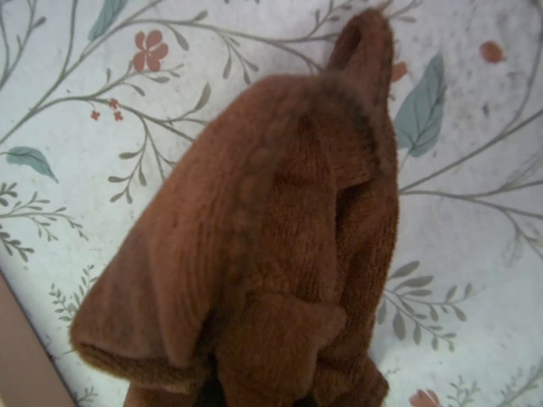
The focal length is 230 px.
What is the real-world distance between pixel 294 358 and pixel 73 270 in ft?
0.362

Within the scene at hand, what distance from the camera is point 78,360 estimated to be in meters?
0.111

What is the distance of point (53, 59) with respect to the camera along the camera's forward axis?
0.090 metres

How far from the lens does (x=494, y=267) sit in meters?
0.094

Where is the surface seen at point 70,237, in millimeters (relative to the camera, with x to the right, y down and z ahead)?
(-96, 15, 101)

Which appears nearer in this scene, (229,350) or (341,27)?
(229,350)

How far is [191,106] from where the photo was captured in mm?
90

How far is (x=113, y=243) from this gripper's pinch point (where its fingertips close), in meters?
0.074

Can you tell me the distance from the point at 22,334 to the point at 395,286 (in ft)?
0.582

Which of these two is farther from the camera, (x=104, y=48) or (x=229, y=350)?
(x=104, y=48)

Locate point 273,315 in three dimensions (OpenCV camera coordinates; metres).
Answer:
(0.000, 0.028, 0.063)

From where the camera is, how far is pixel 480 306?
96mm

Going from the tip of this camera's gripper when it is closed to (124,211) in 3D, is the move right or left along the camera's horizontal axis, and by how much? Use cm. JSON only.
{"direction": "left", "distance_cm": 6.0}

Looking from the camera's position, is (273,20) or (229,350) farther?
(273,20)

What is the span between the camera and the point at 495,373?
10.0cm

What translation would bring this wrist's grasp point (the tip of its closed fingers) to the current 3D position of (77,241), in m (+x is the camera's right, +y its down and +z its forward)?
(-0.085, -0.032, 0.006)

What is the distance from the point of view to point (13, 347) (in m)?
0.101

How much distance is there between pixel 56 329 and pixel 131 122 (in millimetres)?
106

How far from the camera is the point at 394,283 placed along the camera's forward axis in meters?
0.096

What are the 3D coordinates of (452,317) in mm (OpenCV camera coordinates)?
(71, 42, 97)

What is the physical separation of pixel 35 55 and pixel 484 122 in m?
0.181

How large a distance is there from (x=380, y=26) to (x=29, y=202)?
0.164 meters

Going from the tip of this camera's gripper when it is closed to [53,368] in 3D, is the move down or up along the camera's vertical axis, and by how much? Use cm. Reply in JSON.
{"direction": "down", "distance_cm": 3.2}

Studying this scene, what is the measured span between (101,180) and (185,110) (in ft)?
0.161

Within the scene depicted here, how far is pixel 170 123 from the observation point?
0.092 m
